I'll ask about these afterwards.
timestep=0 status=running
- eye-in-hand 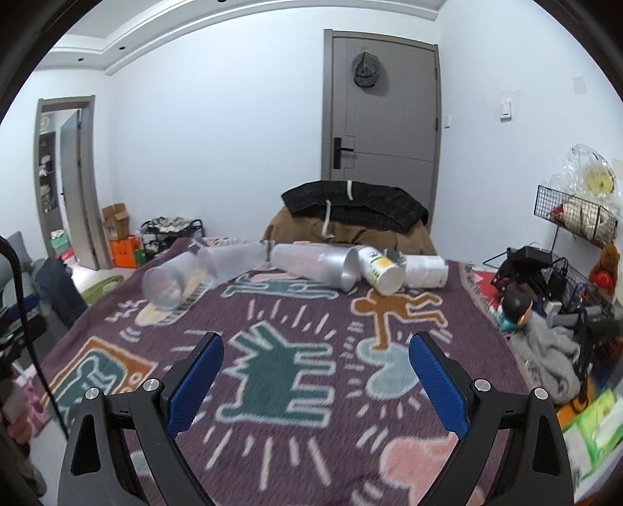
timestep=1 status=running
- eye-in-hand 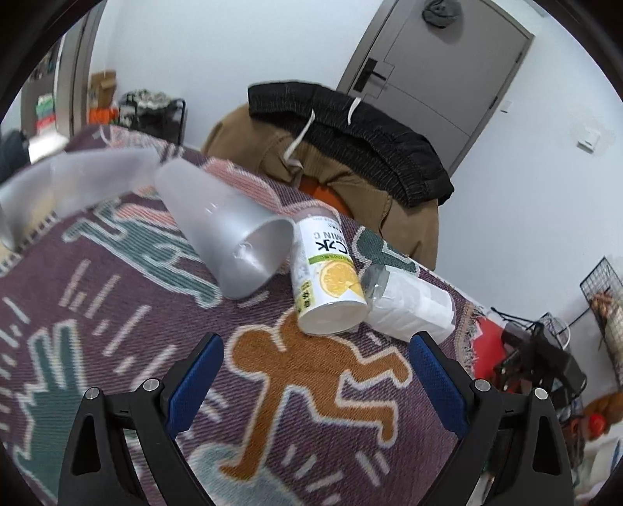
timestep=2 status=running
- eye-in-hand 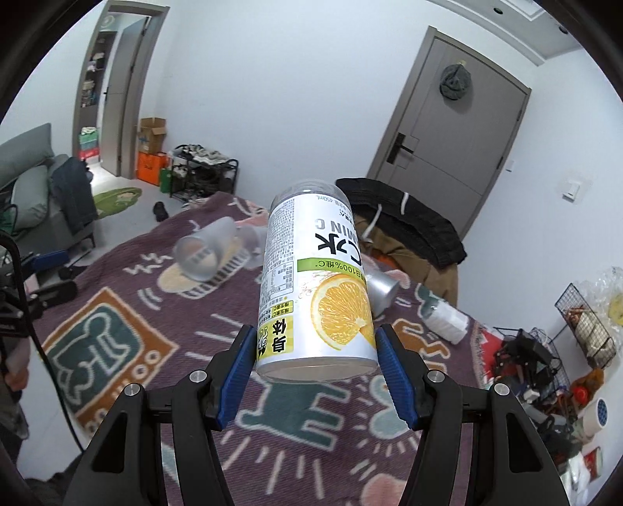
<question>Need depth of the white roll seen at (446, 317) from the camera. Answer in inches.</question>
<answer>About 17.4 in</answer>
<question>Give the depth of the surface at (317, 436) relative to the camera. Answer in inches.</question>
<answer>About 9.7 in</answer>
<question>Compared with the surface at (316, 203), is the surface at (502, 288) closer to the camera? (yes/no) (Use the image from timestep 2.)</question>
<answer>No</answer>
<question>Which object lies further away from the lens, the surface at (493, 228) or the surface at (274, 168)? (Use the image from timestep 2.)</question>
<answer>The surface at (274, 168)</answer>
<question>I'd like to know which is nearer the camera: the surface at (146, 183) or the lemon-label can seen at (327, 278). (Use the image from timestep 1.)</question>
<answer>The lemon-label can seen at (327, 278)</answer>
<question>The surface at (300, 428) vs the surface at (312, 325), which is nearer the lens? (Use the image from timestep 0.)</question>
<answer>The surface at (300, 428)</answer>
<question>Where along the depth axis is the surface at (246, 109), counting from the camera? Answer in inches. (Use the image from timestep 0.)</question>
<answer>About 58.6 in</answer>
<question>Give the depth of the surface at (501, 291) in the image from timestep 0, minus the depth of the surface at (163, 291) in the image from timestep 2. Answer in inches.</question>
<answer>2.4 in</answer>
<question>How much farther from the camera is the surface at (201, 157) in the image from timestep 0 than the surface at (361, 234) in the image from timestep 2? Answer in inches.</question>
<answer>37.0 in</answer>
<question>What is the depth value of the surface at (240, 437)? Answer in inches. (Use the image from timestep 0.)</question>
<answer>About 7.7 in</answer>
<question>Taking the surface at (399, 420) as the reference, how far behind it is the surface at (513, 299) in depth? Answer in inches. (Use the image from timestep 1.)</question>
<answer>About 15.5 in</answer>
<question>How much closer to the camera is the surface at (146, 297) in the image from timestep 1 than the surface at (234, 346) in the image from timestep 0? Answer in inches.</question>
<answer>5.7 in</answer>
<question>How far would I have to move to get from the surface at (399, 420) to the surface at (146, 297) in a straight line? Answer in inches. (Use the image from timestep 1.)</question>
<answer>About 10.3 in</answer>
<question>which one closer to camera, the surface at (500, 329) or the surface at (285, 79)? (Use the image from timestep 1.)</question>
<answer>The surface at (500, 329)</answer>
